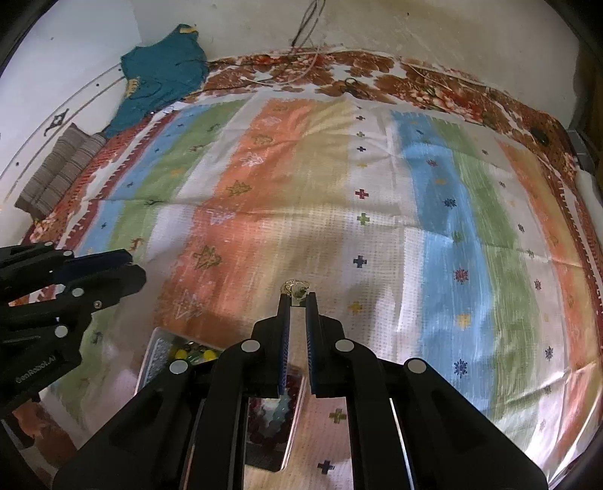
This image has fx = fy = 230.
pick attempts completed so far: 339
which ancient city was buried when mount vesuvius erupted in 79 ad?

pompeii

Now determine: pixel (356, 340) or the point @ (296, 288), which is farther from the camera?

Pixel (356, 340)

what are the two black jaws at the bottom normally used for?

gripping and picking things up

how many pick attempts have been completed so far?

339 pick attempts have been completed so far.

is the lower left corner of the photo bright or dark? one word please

dark

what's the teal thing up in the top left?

it looks like a teal pillow or bundle of cloth.

